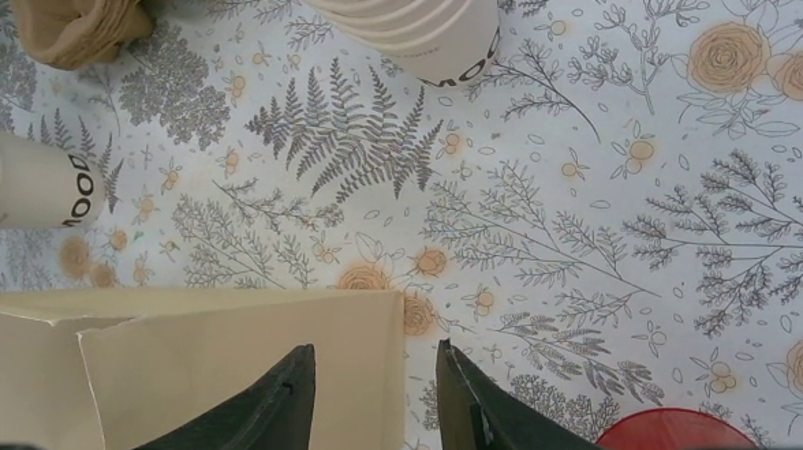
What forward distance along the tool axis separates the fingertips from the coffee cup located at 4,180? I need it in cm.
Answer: around 22.2 cm
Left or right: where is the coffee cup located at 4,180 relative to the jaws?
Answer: left
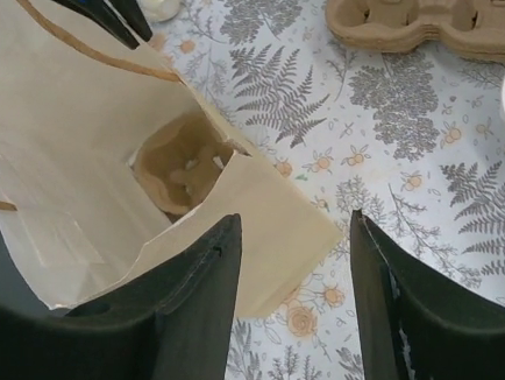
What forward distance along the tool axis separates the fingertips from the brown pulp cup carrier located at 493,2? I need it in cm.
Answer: around 32.2 cm
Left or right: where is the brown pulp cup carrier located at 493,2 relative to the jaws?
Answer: right
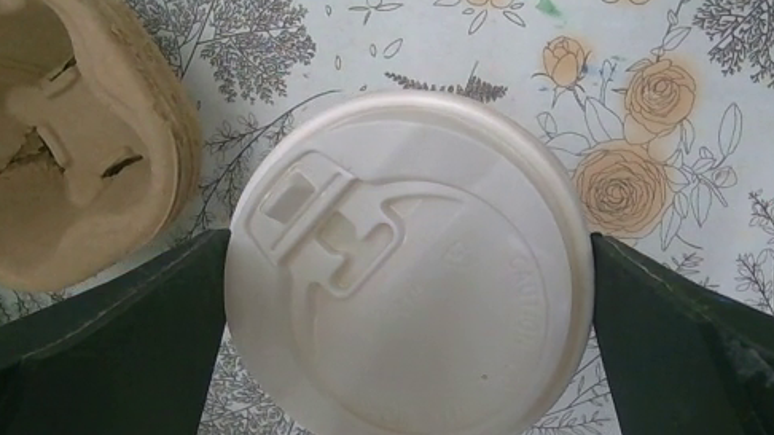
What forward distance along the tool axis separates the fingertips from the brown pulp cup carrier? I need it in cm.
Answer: around 8.8 cm
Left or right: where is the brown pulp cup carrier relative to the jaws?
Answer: left
